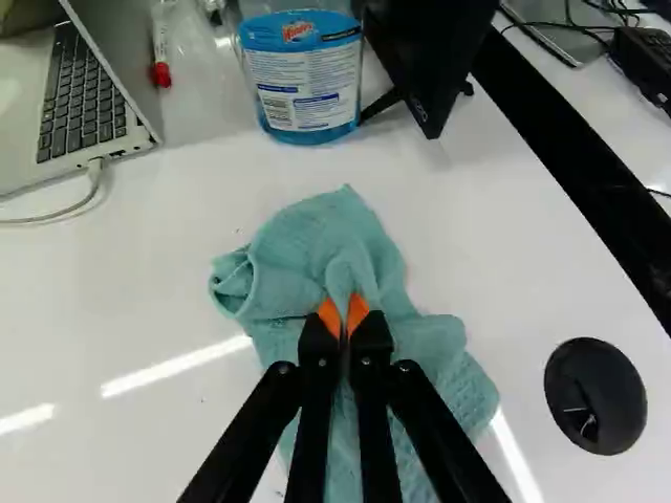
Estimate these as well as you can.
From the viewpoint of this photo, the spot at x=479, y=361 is 0.21 m away.
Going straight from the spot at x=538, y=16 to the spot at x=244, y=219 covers 0.50 m.
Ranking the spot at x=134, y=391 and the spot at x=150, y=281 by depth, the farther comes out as the spot at x=150, y=281.
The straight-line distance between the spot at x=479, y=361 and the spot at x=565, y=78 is 0.38 m.
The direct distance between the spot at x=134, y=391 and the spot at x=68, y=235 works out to 0.17 m.
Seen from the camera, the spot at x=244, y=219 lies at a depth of 0.25 m.
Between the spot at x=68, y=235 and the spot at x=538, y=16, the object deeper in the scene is the spot at x=538, y=16.
